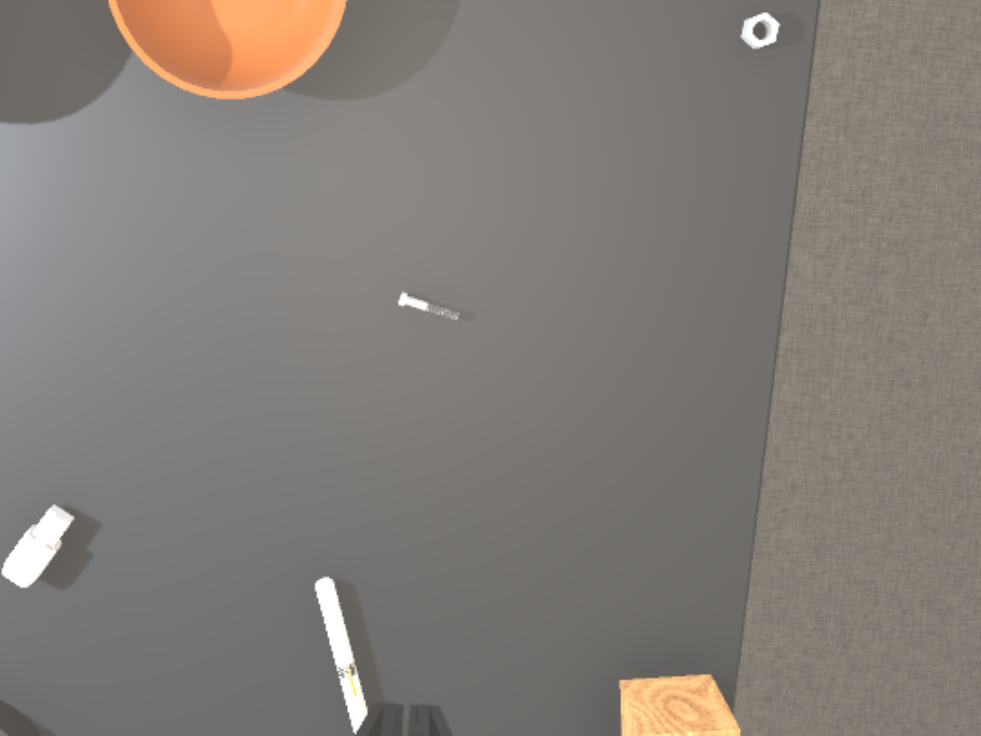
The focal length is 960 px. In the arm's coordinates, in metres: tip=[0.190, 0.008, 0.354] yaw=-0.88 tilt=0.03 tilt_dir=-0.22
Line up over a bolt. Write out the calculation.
Bolt: pixel (426, 306)
Spot straight below the gripper: (409, 318)
Error right in the picture ≈ 0.007 m
Error up in the picture ≈ 0.007 m
Picture right, in the arm's axes = (cos(yaw), sin(yaw)) = (cos(-0.88), sin(-0.88)) = (0.637, -0.771)
Picture up, in the arm's axes = (-sin(yaw), cos(yaw)) = (0.771, 0.637)
Move = error right * picture right + error up * picture up = 0.007 * (0.637, -0.771) + 0.007 * (0.771, 0.637) = (0.010, -0.001) m
Target = tip + move = (0.190, 0.008) + (0.010, -0.001) = (0.200, 0.007) m
Distance to move = sqrt(0.010^2 + (-0.001)^2) = 0.010 m
Lined up already (within 0.02 m)? 0.010 < 0.02, so yes
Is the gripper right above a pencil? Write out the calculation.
Pencil: pixel (341, 651)
Spot straight below the gripper: (409, 318)
Error right in the picture ≈ -0.025 m
Error up in the picture ≈ -0.164 m
Picture right, in the arm's axes = (cos(yaw), sin(yaw)) = (cos(-0.88), sin(-0.88)) = (0.637, -0.771)
Picture up, in the arm's axes = (-sin(yaw), cos(yaw)) = (0.771, 0.637)
Move = error right * picture right + error up * picture up = -0.025 * (0.637, -0.771) + (-0.164) * (0.771, 0.637) = (-0.142, -0.085) m
Target = tip + move = (0.190, 0.008) + (-0.142, -0.085) = (0.048, -0.077) m
Distance to move = sqrt((-0.142)^2 + (-0.085)^2) = 0.165 m
Lined up (within 0.02 m)? 0.165 >= 0.02, so no
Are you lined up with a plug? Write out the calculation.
Plug: pixel (37, 548)
Spot straight below the gripper: (409, 318)
Error right in the picture ≈ -0.168 m
Error up in the picture ≈ -0.114 m
Picture right, in the arm's axes = (cos(yaw), sin(yaw)) = (cos(-0.88), sin(-0.88)) = (0.637, -0.771)
Picture up, in the arm's axes = (-sin(yaw), cos(yaw)) = (0.771, 0.637)
Move = error right * picture right + error up * picture up = -0.168 * (0.637, -0.771) + (-0.114) * (0.771, 0.637) = (-0.195, 0.057) m
Target = tip + move = (0.190, 0.008) + (-0.195, 0.057) = (-0.005, 0.065) m
Distance to move = sqrt((-0.195)^2 + 0.057^2) = 0.203 m
Lined up (within 0.02 m)? 0.203 >= 0.02, so no
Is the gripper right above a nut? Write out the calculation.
Nut: pixel (770, 29)
Spot straight below the gripper: (409, 318)
Error right in the picture ≈ 0.149 m
Error up in the picture ≈ 0.135 m
Picture right, in the arm's axes = (cos(yaw), sin(yaw)) = (cos(-0.88), sin(-0.88)) = (0.637, -0.771)
Picture up, in the arm's axes = (-sin(yaw), cos(yaw)) = (0.771, 0.637)
Move = error right * picture right + error up * picture up = 0.149 * (0.637, -0.771) + 0.135 * (0.771, 0.637) = (0.199, -0.029) m
Target = tip + move = (0.190, 0.008) + (0.199, -0.029) = (0.389, -0.021) m
Distance to move = sqrt(0.199^2 + (-0.029)^2) = 0.201 m
Lined up (within 0.02 m)? 0.201 >= 0.02, so no
